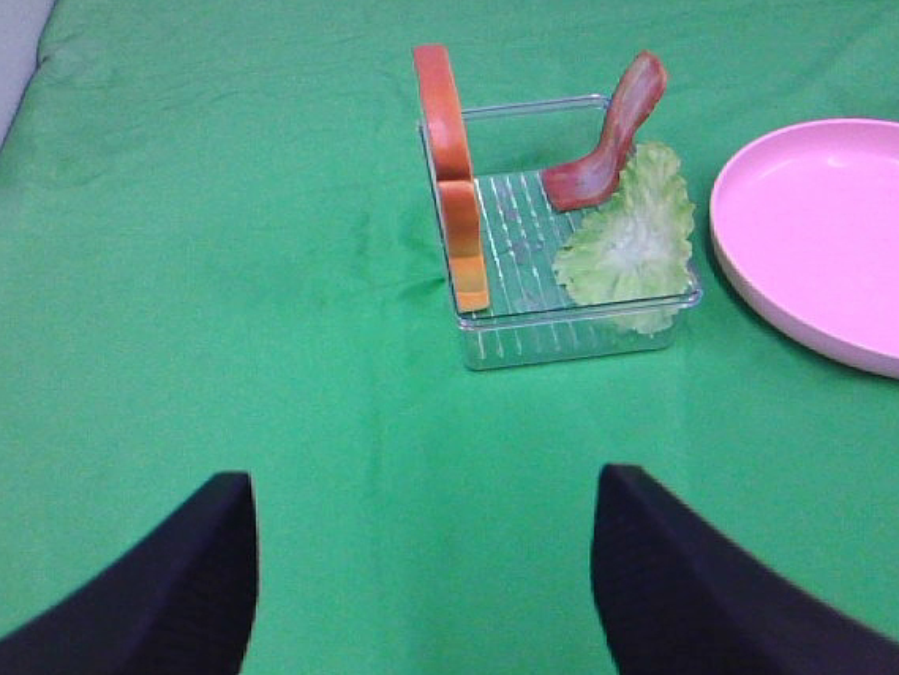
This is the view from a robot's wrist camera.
Question: Quick one: fingertip distance to the lettuce leaf at (629, 250)?
Answer: 390mm

